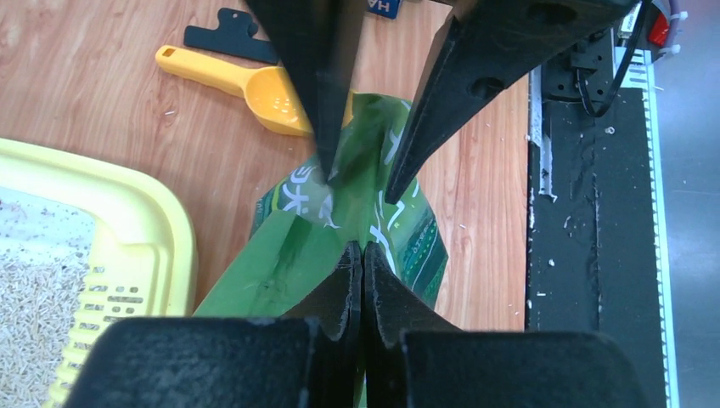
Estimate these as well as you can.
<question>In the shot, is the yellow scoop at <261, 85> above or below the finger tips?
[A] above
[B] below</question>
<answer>A</answer>
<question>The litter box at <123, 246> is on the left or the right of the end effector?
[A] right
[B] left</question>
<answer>B</answer>
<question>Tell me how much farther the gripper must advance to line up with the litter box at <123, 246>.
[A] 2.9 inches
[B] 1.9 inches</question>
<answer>B</answer>
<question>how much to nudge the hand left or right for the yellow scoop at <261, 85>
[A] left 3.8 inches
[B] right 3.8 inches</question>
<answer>A</answer>
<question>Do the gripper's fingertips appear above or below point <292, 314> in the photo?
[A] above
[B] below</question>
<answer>A</answer>
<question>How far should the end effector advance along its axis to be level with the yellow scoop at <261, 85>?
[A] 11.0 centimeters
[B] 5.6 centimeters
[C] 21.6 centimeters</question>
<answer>C</answer>
